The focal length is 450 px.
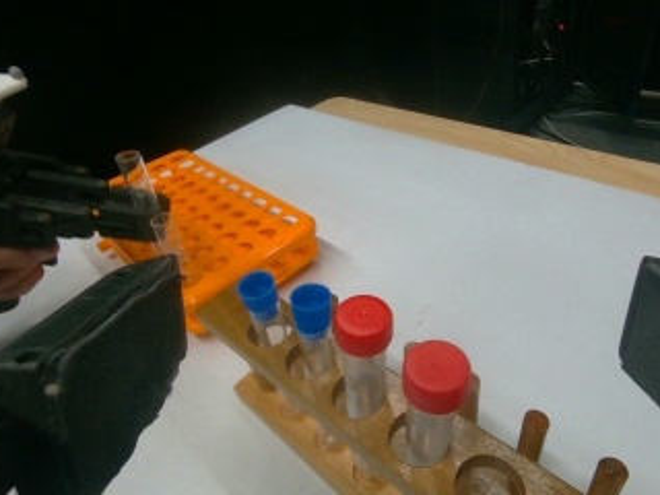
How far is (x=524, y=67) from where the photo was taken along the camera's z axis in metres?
1.642

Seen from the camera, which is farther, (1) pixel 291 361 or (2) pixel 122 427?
(1) pixel 291 361

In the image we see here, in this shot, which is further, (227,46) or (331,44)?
(331,44)

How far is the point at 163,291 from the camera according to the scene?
80mm

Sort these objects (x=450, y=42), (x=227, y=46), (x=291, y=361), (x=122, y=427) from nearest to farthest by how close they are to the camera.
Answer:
(x=122, y=427) → (x=291, y=361) → (x=227, y=46) → (x=450, y=42)

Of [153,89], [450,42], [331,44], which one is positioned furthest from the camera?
[331,44]

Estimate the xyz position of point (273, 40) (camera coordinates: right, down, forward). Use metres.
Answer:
(-0.170, -0.630, 1.368)

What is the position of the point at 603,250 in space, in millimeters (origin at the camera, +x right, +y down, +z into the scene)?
(216, 2, 341)

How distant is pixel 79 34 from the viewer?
92.8 cm

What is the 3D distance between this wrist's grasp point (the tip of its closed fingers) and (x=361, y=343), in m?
0.048

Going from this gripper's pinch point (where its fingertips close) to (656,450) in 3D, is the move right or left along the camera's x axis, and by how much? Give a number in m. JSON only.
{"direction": "right", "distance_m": 0.155}

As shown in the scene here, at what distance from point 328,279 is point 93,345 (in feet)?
1.022

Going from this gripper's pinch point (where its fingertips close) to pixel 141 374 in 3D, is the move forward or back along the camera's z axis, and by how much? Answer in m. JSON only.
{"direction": "back", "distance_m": 0.038}

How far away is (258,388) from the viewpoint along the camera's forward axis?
0.281m

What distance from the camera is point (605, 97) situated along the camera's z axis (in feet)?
5.458

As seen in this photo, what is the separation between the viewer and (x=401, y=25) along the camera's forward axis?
1.536 metres

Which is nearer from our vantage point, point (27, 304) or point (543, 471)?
point (543, 471)

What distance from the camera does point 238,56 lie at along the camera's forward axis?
1.272 metres

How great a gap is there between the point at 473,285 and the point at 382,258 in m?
0.080

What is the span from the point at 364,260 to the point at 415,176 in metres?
0.145

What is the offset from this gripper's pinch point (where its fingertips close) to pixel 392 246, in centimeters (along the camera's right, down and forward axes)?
(4.0, -0.7, 28.0)

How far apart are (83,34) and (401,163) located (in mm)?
796

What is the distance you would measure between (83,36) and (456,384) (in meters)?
1.074

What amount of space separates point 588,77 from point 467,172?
5.653 feet

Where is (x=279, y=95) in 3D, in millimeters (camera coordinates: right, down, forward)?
(-160, -487, 1448)

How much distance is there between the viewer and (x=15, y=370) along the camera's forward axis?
0.056m

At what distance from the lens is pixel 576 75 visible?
1909 millimetres
